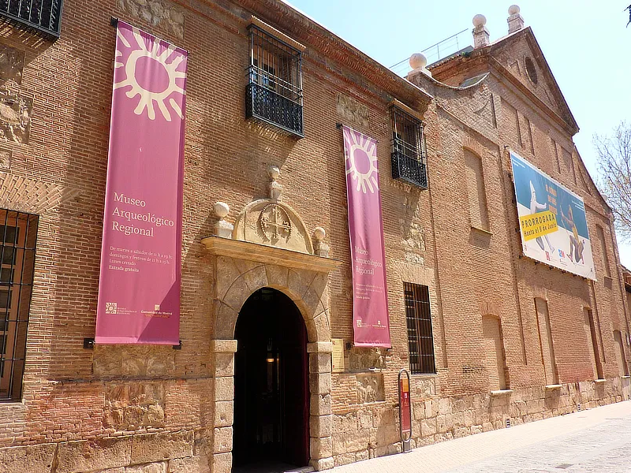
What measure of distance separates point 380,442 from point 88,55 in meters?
7.76

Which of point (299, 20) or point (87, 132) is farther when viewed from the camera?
point (299, 20)

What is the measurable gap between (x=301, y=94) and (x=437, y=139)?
4.70 m

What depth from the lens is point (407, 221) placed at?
11241mm

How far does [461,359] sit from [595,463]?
396 cm

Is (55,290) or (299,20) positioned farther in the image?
(299,20)

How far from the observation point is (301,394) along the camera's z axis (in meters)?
8.60

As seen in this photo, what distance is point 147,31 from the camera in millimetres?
7468

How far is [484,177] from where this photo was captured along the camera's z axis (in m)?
14.4

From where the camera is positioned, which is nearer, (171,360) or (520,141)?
(171,360)

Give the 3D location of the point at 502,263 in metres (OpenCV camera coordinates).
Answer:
(5.11, 0.74, 14.00)

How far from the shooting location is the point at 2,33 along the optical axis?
596 cm

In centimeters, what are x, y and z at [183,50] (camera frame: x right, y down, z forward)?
(-197, -278, 773)

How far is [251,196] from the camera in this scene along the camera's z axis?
323 inches

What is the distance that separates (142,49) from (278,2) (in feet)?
9.63

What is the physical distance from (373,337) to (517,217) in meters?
7.91

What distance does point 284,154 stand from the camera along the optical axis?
8968 millimetres

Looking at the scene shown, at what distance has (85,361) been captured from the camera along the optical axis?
594 cm

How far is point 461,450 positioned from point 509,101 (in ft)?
38.8

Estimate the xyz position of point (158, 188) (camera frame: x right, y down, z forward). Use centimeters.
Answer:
(-211, -65, 696)

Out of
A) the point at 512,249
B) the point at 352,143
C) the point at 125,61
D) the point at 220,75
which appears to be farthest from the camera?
the point at 512,249

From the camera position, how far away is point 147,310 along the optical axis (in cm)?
646

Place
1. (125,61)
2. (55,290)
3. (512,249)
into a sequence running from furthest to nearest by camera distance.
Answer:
(512,249), (125,61), (55,290)
